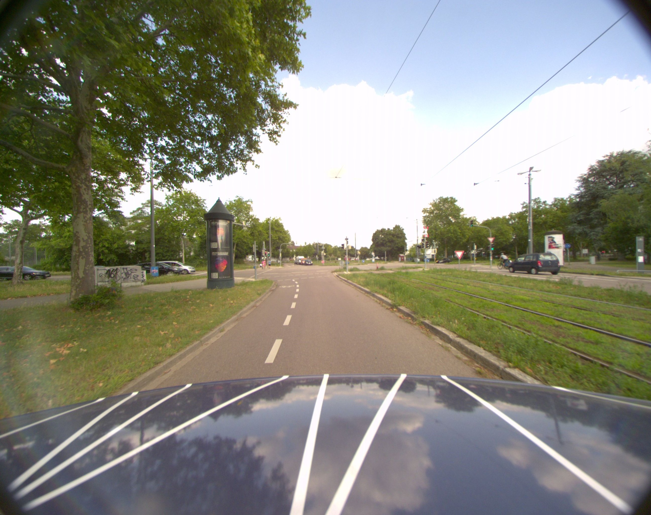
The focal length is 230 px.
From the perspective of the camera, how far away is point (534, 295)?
8977 millimetres

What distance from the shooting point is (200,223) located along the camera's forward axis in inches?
1738

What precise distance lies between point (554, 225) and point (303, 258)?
178 ft

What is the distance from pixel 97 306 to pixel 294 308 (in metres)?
5.61

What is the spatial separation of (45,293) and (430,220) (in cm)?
6851

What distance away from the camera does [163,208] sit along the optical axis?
38.8 m

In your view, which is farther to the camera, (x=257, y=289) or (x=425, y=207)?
(x=425, y=207)

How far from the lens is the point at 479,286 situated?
11807 mm

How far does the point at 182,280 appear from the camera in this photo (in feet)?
63.0

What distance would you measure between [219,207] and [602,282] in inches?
876

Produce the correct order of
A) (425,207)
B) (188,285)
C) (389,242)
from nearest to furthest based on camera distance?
(188,285) < (425,207) < (389,242)

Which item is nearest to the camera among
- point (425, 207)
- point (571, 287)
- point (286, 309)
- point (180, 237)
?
point (286, 309)

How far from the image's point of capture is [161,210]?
126ft

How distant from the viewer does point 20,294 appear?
1252 centimetres

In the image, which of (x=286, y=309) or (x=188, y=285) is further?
(x=188, y=285)

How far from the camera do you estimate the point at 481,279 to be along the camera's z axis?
14.4 meters

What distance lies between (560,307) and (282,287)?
40.6 ft

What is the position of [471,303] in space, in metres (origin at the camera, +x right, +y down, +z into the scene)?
(4.98, 1.48, 7.86)

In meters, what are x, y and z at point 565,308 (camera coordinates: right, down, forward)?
(6.89, 1.39, 6.59)

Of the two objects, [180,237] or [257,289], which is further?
[180,237]

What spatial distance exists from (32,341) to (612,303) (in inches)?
600

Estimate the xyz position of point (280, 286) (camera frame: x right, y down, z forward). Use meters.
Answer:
(-3.11, 1.72, 15.27)

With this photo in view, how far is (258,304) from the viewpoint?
890cm
